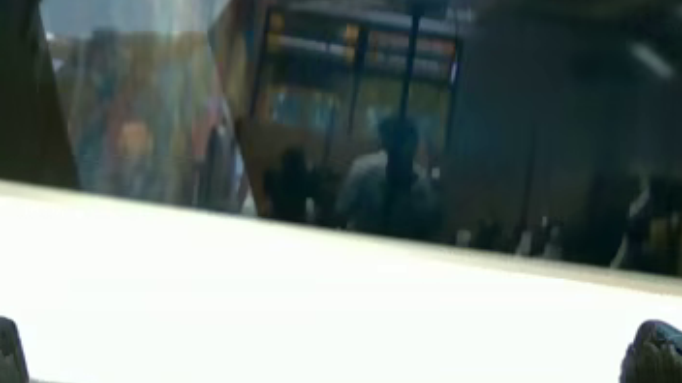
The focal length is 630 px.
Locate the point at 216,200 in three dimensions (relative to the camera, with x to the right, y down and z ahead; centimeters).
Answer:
(-15.0, 1.0, 75.4)

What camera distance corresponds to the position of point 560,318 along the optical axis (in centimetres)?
73.8

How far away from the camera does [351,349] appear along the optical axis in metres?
0.72

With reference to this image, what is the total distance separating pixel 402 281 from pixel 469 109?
0.742 feet

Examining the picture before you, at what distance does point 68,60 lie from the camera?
0.73m

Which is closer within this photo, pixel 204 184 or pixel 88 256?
pixel 88 256

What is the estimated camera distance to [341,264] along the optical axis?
71.7cm

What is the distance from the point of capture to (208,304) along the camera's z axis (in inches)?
27.85

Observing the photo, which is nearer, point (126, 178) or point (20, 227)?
point (20, 227)

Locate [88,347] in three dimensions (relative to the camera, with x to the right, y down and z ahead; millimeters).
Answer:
(-279, 171, 700)

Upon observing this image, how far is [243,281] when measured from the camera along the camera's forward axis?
70.9 cm

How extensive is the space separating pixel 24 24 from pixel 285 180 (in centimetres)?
36.6

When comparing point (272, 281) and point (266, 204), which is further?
point (266, 204)

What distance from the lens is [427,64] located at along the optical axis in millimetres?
765

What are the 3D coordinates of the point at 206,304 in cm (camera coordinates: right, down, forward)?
(-15.0, 12.5, 70.7)

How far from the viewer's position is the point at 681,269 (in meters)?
0.80

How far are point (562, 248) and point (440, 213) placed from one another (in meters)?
0.16

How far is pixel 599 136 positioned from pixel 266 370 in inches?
19.22

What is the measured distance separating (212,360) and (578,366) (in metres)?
0.41

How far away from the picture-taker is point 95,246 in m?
0.69

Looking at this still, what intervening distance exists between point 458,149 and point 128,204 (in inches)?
15.68
